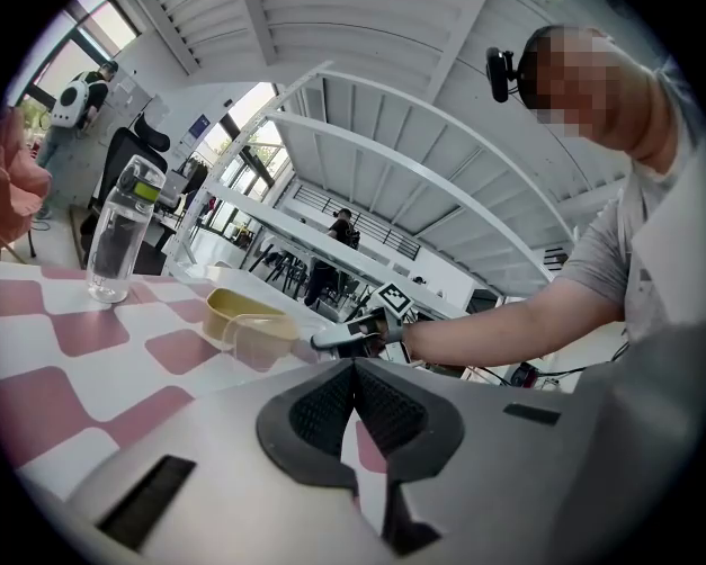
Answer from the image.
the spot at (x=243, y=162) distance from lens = 371.9 centimetres
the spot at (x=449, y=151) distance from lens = 75.5 centimetres
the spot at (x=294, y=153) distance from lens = 79.3 centimetres
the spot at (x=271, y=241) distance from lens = 205.4 centimetres
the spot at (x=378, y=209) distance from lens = 106.1 centimetres
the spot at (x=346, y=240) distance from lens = 232.0 centimetres
